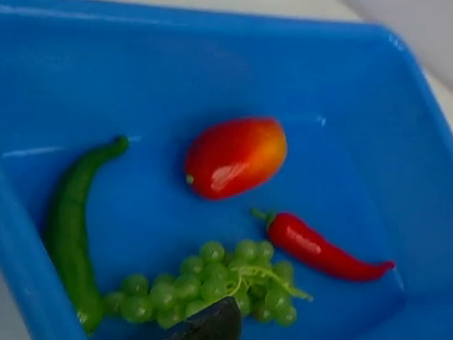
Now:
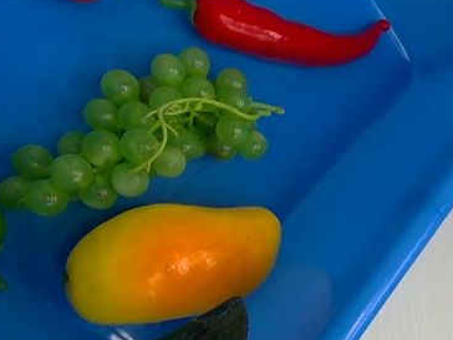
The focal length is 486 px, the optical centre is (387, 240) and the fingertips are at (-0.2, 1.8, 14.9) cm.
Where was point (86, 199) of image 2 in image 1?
[161, 319]
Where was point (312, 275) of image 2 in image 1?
out of view
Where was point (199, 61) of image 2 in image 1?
[267, 251]
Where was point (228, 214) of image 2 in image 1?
out of view
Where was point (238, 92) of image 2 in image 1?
[286, 276]
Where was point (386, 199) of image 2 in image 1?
out of view
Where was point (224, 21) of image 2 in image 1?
[288, 232]
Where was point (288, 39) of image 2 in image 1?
[325, 254]
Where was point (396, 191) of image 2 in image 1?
out of view
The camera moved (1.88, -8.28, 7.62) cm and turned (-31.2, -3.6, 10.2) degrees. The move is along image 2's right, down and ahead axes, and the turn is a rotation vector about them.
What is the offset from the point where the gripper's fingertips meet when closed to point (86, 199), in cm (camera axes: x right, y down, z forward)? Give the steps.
Same point in image 1: (161, 319)
Lens distortion: small
With the camera's turn undone = (161, 319) rotated by (31.2, 3.6, -10.2) degrees = (183, 86)
Disparity in y = 86 − 199 = -113 px
Pixels from centre = 86 − 240 = -154 px
Depth = (focal length × move down − pixels from centre × move ahead) ÷ disparity = (486 × (-8.28) − (-154) × 7.62) ÷ (-113) = (-4024.08 − (-1173.48)) ÷ (-113) = -2850.6 ÷ (-113) = 25.2 cm
Right of the camera = (x − centre x) × depth ÷ focal length = (86 − 387) × 25.2 ÷ 486 = -15.6 cm
Down from the camera = (y − centre y) × depth ÷ focal length = (199 − 240) × 25.2 ÷ 486 = -2.1 cm
From the fingertips = (right, down, depth) − fingertips = (-15.6, -2.1, 25.2) − (-0.2, 1.8, 14.9) = (-15.4, -3.9, 10.3) cm
Would the fingertips close on that exact spot? no
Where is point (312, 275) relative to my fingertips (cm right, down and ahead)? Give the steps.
Same point in image 1: out of view, so can't triangulate
Depth by eye ≈ 27.8 cm
Right of the camera = (x − centre x) × depth ÷ focal length = (312 − 387) × 27.8 ÷ 486 = -4.3 cm
Down from the camera = (y − centre y) × depth ÷ focal length = (275 − 240) × 27.8 ÷ 486 = 2.0 cm
From the fingertips = (right, down, depth) − fingertips = (-4.3, 2.0, 27.8) − (-0.2, 1.8, 14.9) = (-4.1, 0.2, 12.9) cm
Would the fingertips close on that exact spot? no
